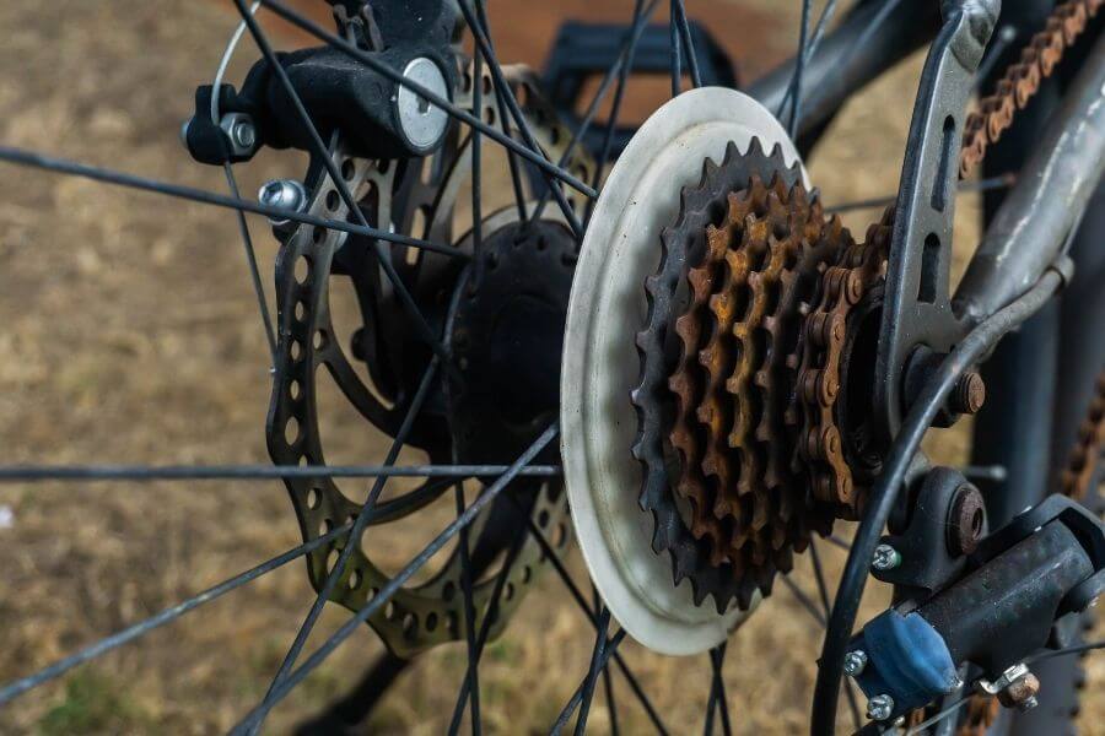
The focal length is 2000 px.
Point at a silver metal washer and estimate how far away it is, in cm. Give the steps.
Position in the image: (421, 108)
Endpoints: (421, 152), (422, 57)
Size in pixels = √((422 − 421)² + (152 − 57)²) = 95 px
True size ≈ 2.5 cm
Depth = focal length × true size / size in pixels = 2000 × 2.5 / 95 = 52.6 cm
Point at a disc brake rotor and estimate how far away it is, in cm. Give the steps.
Position in the image: (399, 375)
Endpoints: (409, 655), (463, 76)
Size in pixels = √((463 − 409)² + (655 − 76)²) = 582 px
True size ≈ 16.0 cm
Depth = focal length × true size / size in pixels = 2000 × 16.0 / 582 = 55.0 cm
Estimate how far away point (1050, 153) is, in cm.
54.5
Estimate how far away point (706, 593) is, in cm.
51.9
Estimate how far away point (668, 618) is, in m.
0.529
